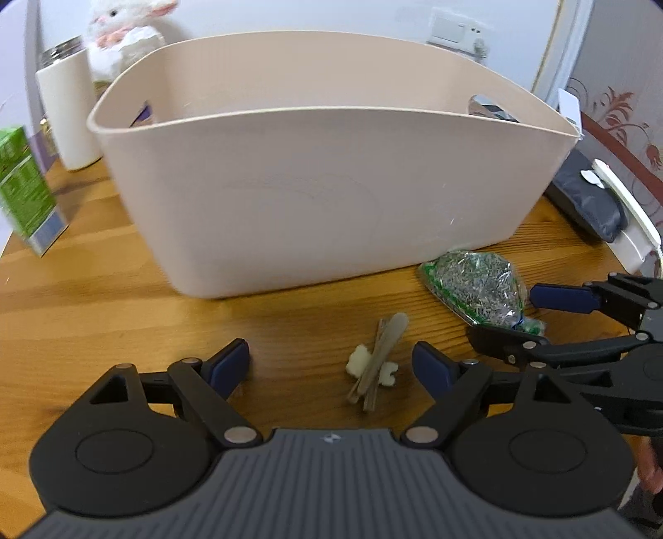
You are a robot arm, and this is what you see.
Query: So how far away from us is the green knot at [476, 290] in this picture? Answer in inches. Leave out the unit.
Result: 7.0
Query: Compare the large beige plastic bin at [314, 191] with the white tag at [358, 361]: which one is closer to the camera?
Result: large beige plastic bin
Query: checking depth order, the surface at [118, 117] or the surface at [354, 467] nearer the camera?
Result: surface at [354, 467]
